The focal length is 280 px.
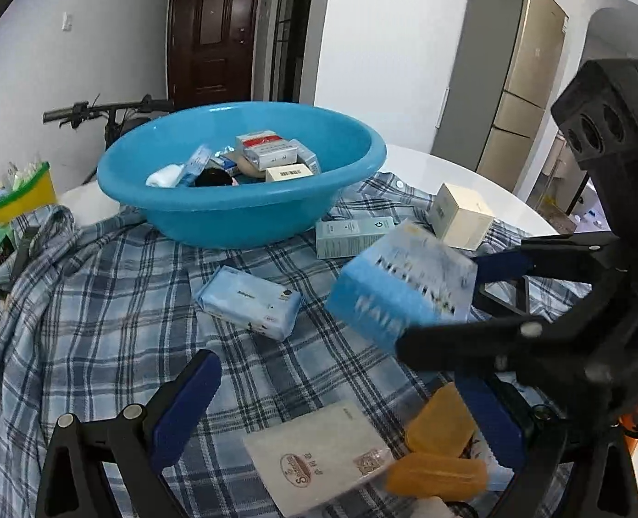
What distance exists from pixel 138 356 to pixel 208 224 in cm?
12.8

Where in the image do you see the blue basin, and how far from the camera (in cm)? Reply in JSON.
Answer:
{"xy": [242, 217], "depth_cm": 22.6}

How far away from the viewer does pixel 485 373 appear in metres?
0.070

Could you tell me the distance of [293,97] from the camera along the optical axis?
221.0cm

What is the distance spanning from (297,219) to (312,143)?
209 mm

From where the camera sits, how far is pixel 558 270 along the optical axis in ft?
0.386

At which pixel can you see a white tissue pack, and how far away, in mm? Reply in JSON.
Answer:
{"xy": [315, 460], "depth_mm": 130}

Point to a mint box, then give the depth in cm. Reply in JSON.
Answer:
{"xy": [357, 236], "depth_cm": 26.6}

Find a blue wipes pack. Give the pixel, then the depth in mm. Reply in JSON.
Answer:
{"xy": [246, 302], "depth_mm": 214}

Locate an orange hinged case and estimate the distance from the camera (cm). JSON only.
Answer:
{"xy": [435, 447], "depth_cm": 14.1}

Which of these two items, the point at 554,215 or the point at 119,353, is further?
the point at 554,215

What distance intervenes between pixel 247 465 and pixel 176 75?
4.312 meters

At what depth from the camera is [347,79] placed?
4.540 feet

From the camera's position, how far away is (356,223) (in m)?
0.278

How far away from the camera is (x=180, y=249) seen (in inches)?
11.24

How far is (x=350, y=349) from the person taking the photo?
0.214 metres

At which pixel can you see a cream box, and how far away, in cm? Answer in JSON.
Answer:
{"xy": [462, 215], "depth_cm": 28.6}

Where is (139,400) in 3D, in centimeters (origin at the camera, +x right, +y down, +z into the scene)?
(-13.8, 10.3, 16.0)

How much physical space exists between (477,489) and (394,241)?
0.156 m

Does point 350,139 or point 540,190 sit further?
point 540,190

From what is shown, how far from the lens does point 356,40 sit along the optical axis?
120.8 centimetres

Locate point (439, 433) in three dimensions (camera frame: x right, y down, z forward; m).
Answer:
(0.079, 0.117, 0.149)

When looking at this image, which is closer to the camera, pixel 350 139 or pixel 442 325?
pixel 442 325
